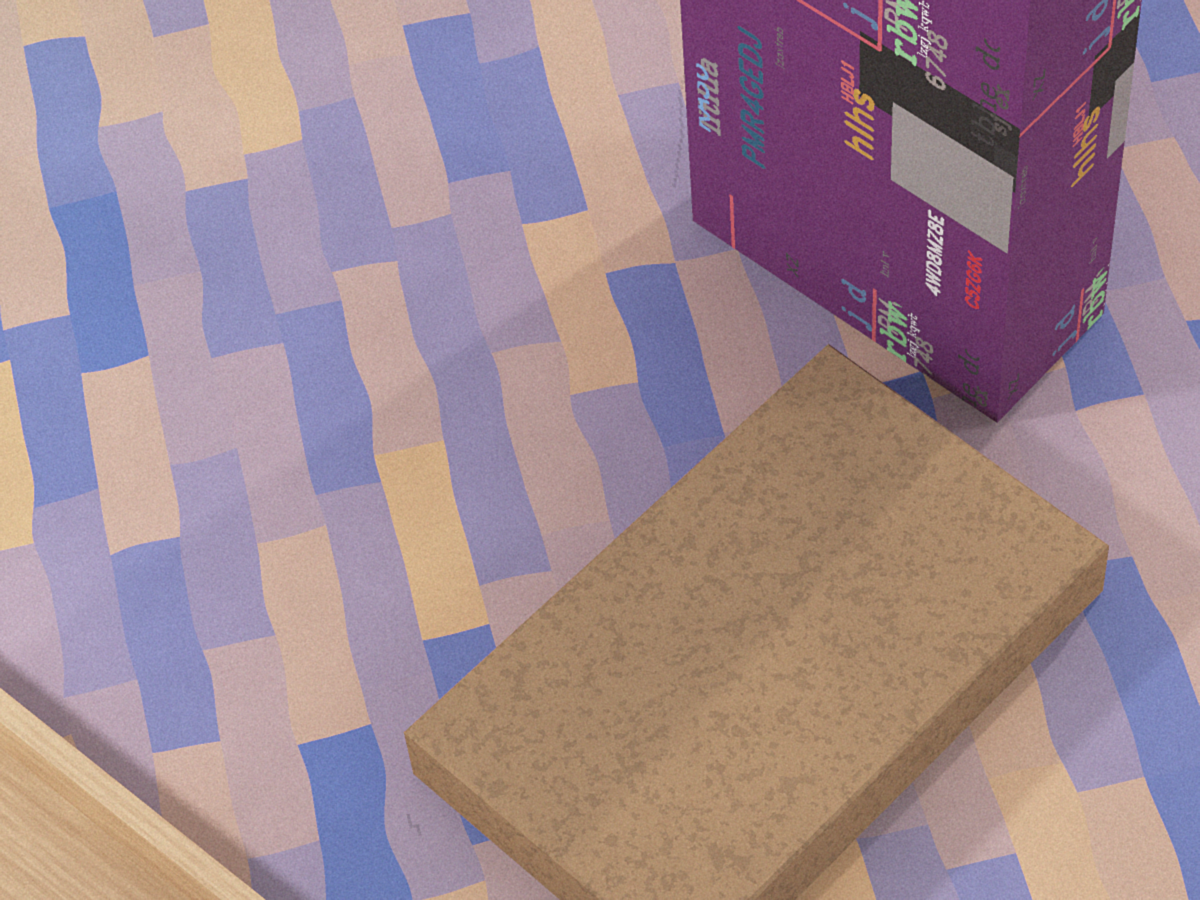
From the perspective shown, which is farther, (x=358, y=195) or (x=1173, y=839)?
(x=358, y=195)

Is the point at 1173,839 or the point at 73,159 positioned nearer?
the point at 1173,839

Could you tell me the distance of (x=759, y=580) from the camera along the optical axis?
0.696 m

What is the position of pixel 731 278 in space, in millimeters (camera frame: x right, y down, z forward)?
(32, -41, 768)

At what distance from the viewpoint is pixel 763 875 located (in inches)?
25.86

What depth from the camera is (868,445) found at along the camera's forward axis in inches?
28.12

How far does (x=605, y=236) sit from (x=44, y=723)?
0.616 ft

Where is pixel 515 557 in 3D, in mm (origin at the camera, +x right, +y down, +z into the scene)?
(-19, 25, 728)

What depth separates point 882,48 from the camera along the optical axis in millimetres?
666

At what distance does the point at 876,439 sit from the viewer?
71.5 centimetres

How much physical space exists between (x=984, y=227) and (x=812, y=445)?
0.215 feet

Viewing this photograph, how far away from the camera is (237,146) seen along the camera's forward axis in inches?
31.51

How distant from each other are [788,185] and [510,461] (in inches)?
3.58

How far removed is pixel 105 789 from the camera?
2.221ft

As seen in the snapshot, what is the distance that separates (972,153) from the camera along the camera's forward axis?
669 mm

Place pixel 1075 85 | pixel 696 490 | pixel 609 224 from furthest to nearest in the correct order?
pixel 609 224 → pixel 696 490 → pixel 1075 85
